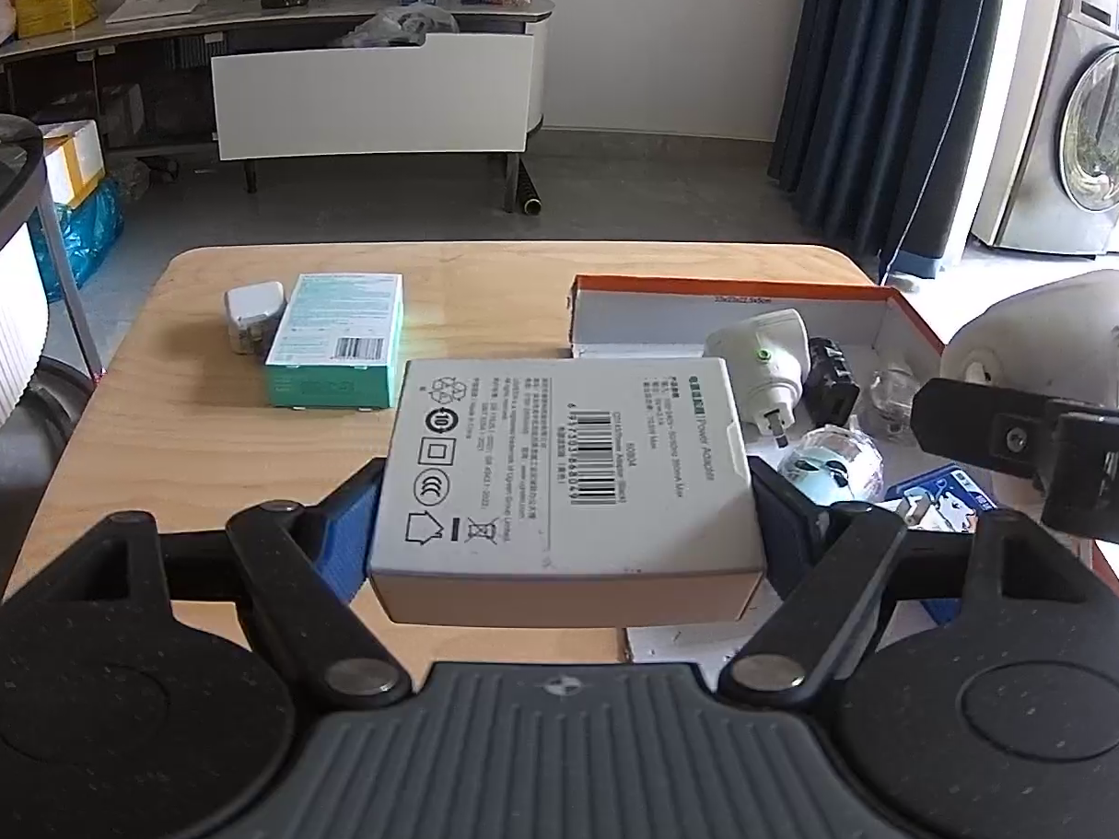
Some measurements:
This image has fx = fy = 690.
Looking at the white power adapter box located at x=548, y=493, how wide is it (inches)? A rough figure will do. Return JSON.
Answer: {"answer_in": 3}
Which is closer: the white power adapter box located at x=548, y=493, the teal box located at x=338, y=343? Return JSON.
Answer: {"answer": "white power adapter box"}
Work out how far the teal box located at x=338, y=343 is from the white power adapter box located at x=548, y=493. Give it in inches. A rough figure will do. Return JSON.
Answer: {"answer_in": 11}
